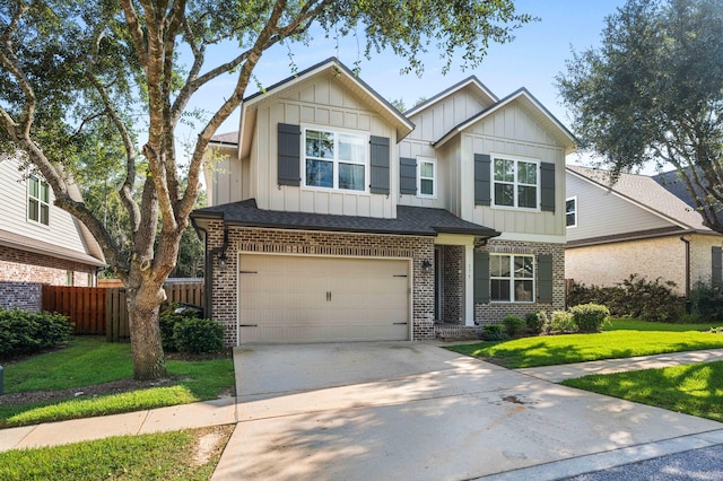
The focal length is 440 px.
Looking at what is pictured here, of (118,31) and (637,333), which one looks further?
(637,333)

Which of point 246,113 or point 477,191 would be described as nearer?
point 246,113

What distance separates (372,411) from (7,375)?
22.2ft

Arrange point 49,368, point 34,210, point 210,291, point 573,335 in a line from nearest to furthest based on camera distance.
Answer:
point 49,368 → point 210,291 → point 573,335 → point 34,210

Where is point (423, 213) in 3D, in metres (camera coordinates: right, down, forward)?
(1.84, -0.80, 13.23)

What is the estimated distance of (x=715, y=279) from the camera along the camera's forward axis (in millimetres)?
17109

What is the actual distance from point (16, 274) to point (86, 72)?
7.28 m

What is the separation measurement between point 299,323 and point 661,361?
7.69m

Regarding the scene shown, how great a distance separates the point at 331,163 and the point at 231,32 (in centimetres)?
378

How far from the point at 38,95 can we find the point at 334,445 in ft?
32.3

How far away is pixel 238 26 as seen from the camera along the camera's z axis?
966cm

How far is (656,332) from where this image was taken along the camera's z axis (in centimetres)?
1266

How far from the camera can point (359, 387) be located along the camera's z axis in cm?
679

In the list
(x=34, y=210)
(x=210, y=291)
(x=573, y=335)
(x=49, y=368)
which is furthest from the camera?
(x=34, y=210)

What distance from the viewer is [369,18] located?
8.65m

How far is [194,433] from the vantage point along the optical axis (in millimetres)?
4840

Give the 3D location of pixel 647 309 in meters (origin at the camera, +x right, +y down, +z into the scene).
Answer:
(11.16, 2.71, 17.22)

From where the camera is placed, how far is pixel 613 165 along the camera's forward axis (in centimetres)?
1445

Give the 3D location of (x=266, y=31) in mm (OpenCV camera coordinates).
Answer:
(-1460, -3204, 6754)

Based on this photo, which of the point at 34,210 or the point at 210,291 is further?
the point at 34,210

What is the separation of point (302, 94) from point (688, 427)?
10.2m

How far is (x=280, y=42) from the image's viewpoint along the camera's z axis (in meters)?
7.77

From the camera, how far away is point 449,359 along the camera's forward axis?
9023mm
